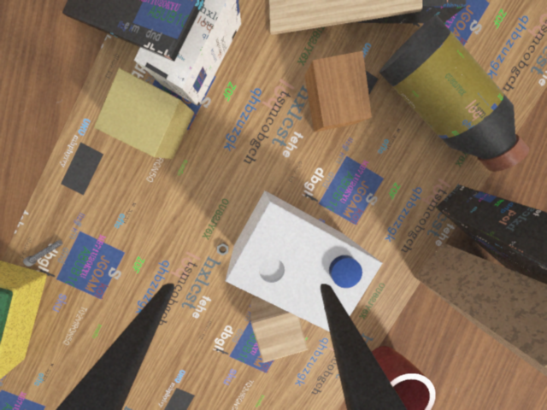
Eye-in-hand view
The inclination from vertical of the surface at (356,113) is 90 deg.
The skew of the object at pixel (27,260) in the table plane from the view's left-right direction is 31 deg.
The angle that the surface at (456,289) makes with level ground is 90 deg.
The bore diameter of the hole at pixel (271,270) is 0.7 in.
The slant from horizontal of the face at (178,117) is 90 deg.
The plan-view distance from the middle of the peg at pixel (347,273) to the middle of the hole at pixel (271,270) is 1.8 in.
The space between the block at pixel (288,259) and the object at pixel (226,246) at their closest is 0.2 in.
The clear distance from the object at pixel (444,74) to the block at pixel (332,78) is 0.7 in.
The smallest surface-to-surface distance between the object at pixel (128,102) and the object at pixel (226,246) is 3.3 in.
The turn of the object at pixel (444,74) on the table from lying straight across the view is 42 deg.
